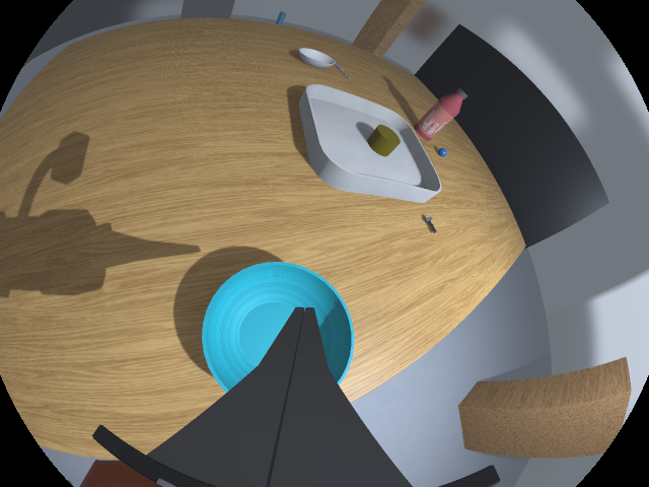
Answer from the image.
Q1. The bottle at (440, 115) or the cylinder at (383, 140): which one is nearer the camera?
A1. the cylinder

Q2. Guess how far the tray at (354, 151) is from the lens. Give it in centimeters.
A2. about 33.8 cm

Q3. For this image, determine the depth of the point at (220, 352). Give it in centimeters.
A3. about 14.5 cm

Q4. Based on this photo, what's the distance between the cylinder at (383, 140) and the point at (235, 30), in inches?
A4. about 25.0 in

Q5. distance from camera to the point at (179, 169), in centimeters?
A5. about 20.5 cm

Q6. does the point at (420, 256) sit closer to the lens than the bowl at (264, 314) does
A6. no

